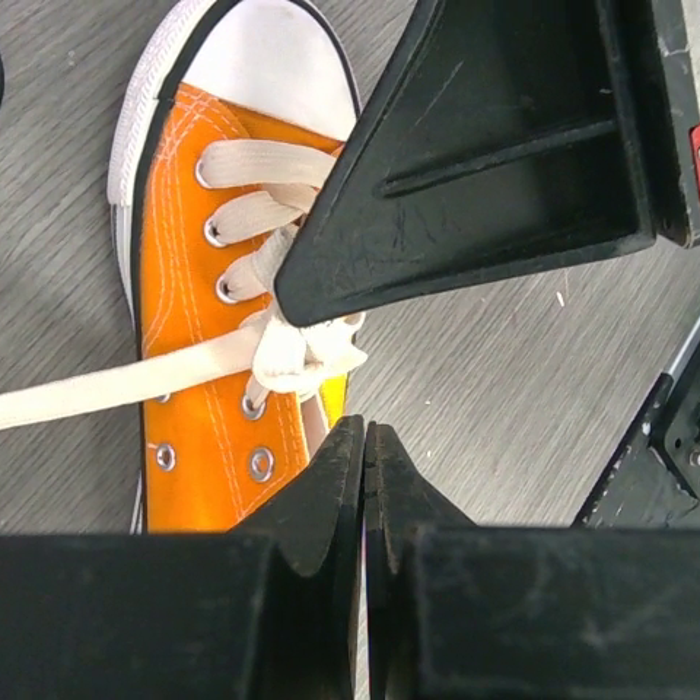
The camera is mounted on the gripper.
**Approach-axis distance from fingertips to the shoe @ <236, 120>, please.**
87 millimetres

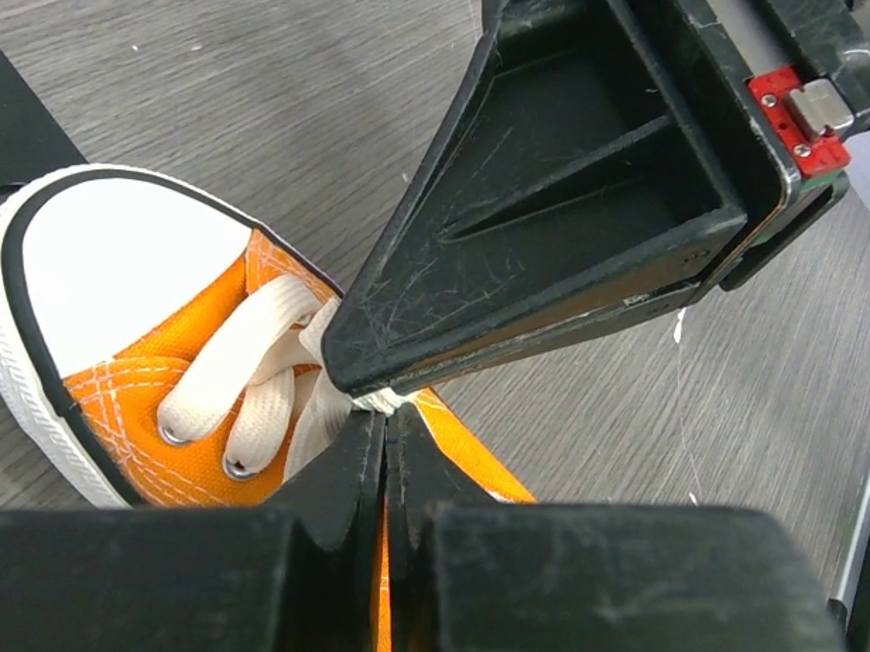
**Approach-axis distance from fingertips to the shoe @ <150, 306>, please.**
15 millimetres

